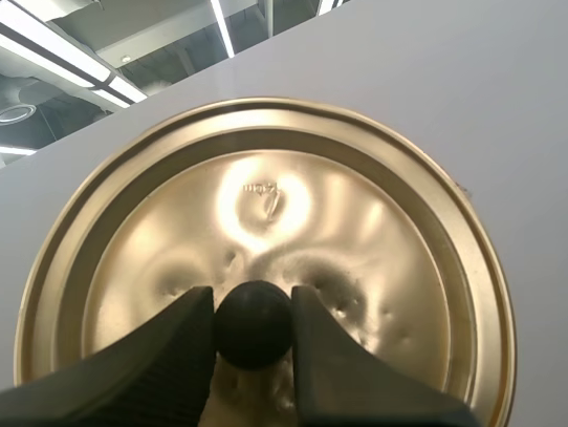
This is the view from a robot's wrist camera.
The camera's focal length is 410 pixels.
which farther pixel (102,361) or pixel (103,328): Pixel (103,328).
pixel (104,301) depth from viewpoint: 0.15 meters.
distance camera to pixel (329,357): 0.08 meters.
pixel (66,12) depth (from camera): 0.42 meters.
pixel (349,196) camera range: 0.15 meters.
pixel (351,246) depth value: 0.14 meters.
